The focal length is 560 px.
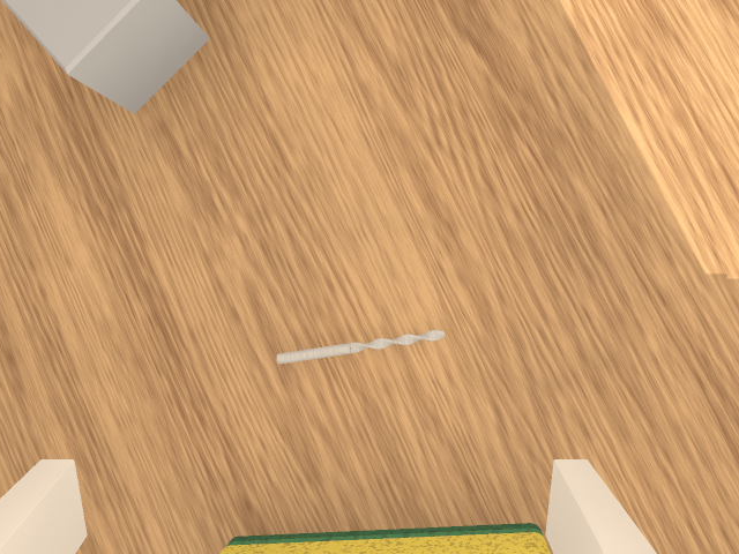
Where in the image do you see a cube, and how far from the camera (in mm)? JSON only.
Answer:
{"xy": [114, 43], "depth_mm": 169}

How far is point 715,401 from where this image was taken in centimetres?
17.5

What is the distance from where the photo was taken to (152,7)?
16.9 cm

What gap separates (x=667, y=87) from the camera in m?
0.18

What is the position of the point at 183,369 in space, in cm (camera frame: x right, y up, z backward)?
(-6.6, -3.3, -19.7)

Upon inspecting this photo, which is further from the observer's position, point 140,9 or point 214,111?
point 214,111

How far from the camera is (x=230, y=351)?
19.5 cm

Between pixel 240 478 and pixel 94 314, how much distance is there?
79 mm

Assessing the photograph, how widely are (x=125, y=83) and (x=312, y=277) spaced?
3.53 inches

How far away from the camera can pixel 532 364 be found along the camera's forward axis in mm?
182

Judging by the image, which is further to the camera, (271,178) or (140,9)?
(271,178)

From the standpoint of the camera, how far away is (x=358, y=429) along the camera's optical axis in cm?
18.9

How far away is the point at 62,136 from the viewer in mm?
206

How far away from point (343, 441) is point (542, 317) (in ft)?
0.26

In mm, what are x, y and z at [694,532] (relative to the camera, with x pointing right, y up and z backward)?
(101, -80, -174)

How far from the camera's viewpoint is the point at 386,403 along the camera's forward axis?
0.616ft

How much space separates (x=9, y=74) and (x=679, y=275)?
0.25 m
